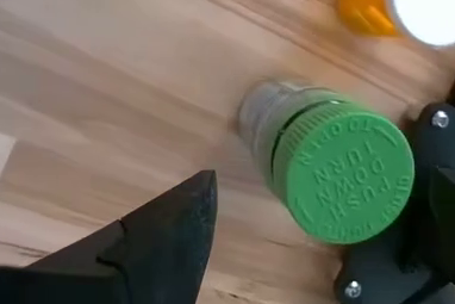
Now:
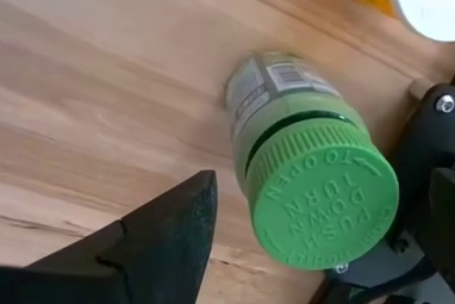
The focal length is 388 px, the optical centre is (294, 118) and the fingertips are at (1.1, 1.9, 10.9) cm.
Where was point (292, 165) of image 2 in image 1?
[321, 131]
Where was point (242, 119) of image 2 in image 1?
[264, 117]
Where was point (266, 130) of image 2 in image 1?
[288, 119]
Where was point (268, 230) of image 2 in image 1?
[299, 199]
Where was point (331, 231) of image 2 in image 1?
[355, 201]
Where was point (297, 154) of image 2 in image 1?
[323, 121]
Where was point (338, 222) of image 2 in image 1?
[361, 191]
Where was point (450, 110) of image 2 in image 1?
[446, 125]
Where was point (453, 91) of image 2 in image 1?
[446, 107]
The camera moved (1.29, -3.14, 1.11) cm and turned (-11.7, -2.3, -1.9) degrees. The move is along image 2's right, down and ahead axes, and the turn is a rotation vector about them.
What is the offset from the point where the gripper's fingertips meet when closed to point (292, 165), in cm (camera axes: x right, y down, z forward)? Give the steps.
In image 1: (321, 131)
Lens distortion: small
With the camera's turn undone = (321, 131) rotated by (11.7, 2.3, 1.9) degrees = (338, 52)
Disparity in y = 52 - 165 = -113 px
Pixels from centre = 52 - 118 = -66 px
Depth = (focal length * move down - pixels from centre * move ahead) / disparity = (388 * (-3.14) - (-66) * 1.11) / (-113) = (-1218.32 - (-73.26)) / (-113) = -1145.06 / (-113) = 10.1 cm
Right of the camera = (x - centre x) * depth / focal length = (292 - 294) * 10.1 / 388 = -0.1 cm
Down from the camera = (y - centre y) * depth / focal length = (165 - 118) * 10.1 / 388 = 1.2 cm
Offset = (right, down, depth) - fingertips = (-0.1, 1.2, 10.1) - (1.1, 1.9, 10.9) = (-1.2, -0.7, -0.8) cm
Is that point where the fingertips would close? yes
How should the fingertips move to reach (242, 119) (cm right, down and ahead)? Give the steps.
In image 1: (264, 117)
Lens distortion: small
With the camera's turn undone = (264, 117) rotated by (11.7, 2.3, 1.9) degrees = (281, 36)
Disparity in y = 36 - 119 = -83 px
Pixels from centre = 36 - 118 = -82 px
Depth = (focal length * move down - pixels from centre * move ahead) / disparity = (388 * (-3.14) - (-82) * 1.11) / (-83) = (-1218.32 - (-91.02)) / (-83) = -1127.3 / (-83) = 13.6 cm
Right of the camera = (x - centre x) * depth / focal length = (242 - 294) * 13.6 / 388 = -1.8 cm
Down from the camera = (y - centre y) * depth / focal length = (119 - 118) * 13.6 / 388 = 0.0 cm
Offset = (right, down, depth) - fingertips = (-1.8, 0.0, 13.6) - (1.1, 1.9, 10.9) = (-2.9, -1.9, 2.7) cm
Is that point where the fingertips would close? no
